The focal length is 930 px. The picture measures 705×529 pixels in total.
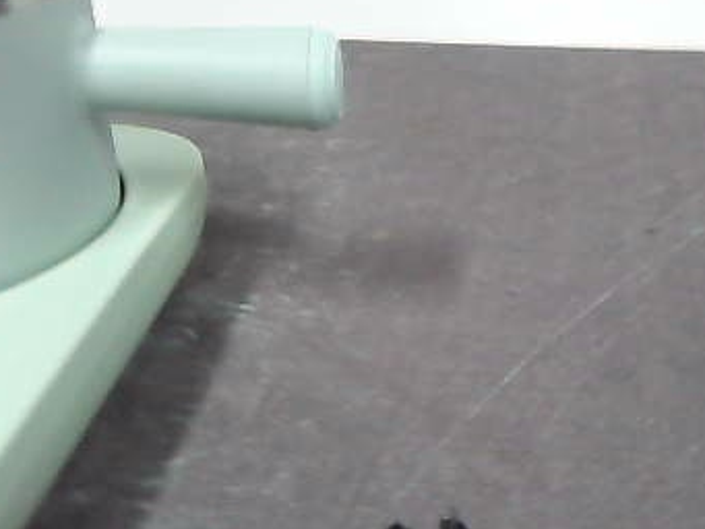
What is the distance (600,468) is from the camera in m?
0.299

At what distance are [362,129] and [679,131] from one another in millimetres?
187

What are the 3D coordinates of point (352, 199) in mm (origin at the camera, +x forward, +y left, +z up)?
(481, 0, 33)

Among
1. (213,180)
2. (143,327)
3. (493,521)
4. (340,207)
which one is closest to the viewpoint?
(493,521)

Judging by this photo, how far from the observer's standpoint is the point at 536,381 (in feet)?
1.119

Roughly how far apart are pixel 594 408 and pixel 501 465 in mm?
47

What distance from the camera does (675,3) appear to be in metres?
0.658

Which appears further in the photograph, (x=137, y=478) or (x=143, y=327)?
(x=143, y=327)

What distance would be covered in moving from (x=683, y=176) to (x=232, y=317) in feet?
0.847

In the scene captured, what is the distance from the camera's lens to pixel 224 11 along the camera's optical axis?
0.717 meters

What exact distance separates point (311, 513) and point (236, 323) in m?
0.115

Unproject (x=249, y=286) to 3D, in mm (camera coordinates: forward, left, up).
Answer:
(407, 44, -10)

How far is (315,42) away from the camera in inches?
11.87

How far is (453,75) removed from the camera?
25.27 inches

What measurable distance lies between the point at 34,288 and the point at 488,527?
16.1cm

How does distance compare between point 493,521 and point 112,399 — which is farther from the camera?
point 112,399

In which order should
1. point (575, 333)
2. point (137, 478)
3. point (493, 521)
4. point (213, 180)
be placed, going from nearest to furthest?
point (493, 521), point (137, 478), point (575, 333), point (213, 180)

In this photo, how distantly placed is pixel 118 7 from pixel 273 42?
0.467 meters

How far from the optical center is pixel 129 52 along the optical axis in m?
0.308

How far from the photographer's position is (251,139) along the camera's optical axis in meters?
0.550

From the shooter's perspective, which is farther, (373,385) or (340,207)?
(340,207)

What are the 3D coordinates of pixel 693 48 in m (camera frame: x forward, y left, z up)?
(0.672, -0.246, 0.156)

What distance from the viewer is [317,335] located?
14.69 inches
